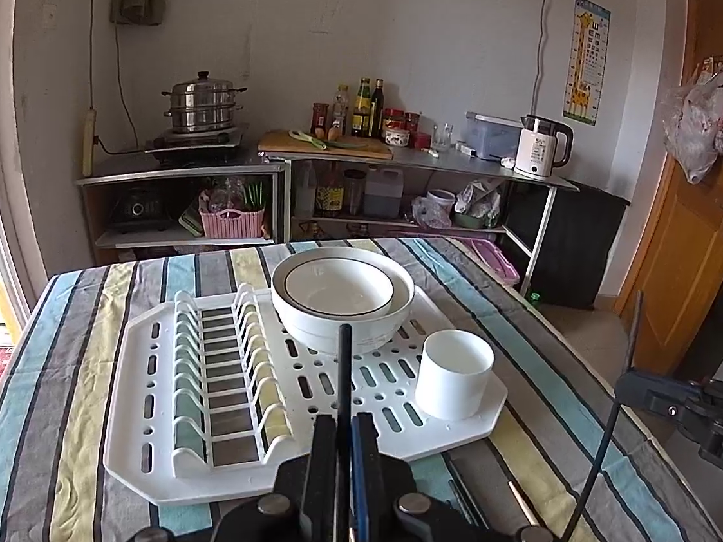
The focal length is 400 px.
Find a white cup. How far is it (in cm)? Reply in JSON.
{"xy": [441, 373], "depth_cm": 33.6}
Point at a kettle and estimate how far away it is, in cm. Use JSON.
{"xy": [538, 140], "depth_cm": 119.0}
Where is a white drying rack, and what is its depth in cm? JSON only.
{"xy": [216, 396], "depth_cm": 37.2}
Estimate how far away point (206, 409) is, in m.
0.35
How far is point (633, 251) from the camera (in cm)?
175.4
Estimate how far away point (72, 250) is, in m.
1.11
